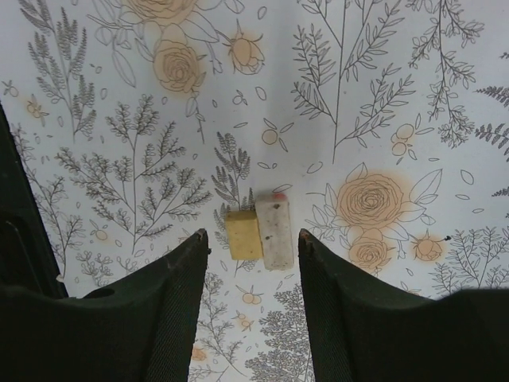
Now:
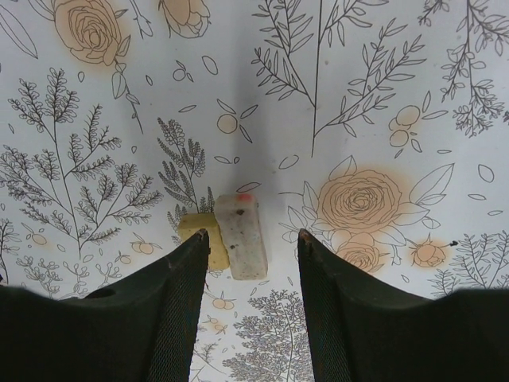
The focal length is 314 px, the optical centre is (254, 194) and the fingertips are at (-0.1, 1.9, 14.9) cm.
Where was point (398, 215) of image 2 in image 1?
[401, 212]
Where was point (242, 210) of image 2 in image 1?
[278, 204]
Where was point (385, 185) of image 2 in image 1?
[390, 187]
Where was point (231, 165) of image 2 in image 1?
[270, 169]
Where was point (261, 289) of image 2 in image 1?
[286, 283]
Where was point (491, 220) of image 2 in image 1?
[476, 217]
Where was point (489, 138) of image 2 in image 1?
[466, 149]
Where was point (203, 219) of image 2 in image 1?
[245, 214]
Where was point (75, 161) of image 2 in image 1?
[146, 165]
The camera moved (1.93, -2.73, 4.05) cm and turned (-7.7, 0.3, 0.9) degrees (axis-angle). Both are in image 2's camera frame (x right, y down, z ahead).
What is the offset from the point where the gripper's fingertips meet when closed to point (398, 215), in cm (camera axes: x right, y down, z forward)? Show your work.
In image 1: (401, 212)
Lens distortion: small
With the camera's turn undone = (401, 212) rotated by (7.7, -0.3, -0.9) degrees = (399, 167)
Disparity in y = 167 - 215 = -48 px
Pixels from centre = 167 - 194 = -27 px
Depth = (focal length * move down - pixels from centre * move ahead) / disparity = (314 * (-2.73) - (-27) * 4.05) / (-48) = (-857.22 - (-109.35)) / (-48) = -747.87 / (-48) = 15.6 cm
Right of the camera = (x - centre x) * depth / focal length = (398 - 254) * 15.6 / 314 = 7.2 cm
Down from the camera = (y - centre y) * depth / focal length = (215 - 194) * 15.6 / 314 = 1.0 cm
From the fingertips = (right, down, depth) - fingertips = (7.2, 1.0, 15.6) - (-0.1, 1.9, 14.9) = (7.3, -0.9, 0.7) cm
Between the fingers? no
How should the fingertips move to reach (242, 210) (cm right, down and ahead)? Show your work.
In image 1: (278, 204)
Lens distortion: small
With the camera's turn undone = (278, 204) rotated by (7.7, -0.3, -0.9) degrees = (276, 161)
Disparity in y = 161 - 210 = -49 px
Pixels from centre = 161 - 194 = -33 px
Depth = (focal length * move down - pixels from centre * move ahead) / disparity = (314 * (-2.73) - (-33) * 4.05) / (-49) = (-857.22 - (-133.65)) / (-49) = -723.57 / (-49) = 14.8 cm
Right of the camera = (x - centre x) * depth / focal length = (242 - 254) * 14.8 / 314 = -0.6 cm
Down from the camera = (y - centre y) * depth / focal length = (210 - 194) * 14.8 / 314 = 0.8 cm
From the fingertips = (right, down, depth) - fingertips = (-0.6, 0.8, 14.8) - (-0.1, 1.9, 14.9) = (-0.5, -1.1, -0.1) cm
Between the fingers? maybe
